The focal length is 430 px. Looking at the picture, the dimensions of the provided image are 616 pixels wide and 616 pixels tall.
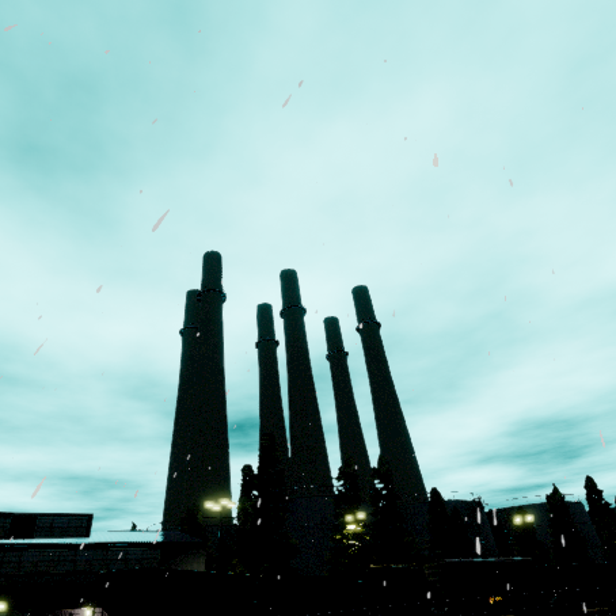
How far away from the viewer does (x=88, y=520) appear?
37.4 meters

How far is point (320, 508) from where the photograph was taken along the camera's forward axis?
175 feet

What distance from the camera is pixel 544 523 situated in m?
73.1

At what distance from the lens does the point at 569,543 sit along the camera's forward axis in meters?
65.0

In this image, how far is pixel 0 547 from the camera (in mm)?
31229

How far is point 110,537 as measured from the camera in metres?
38.1

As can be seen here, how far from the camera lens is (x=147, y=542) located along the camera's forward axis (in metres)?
36.0
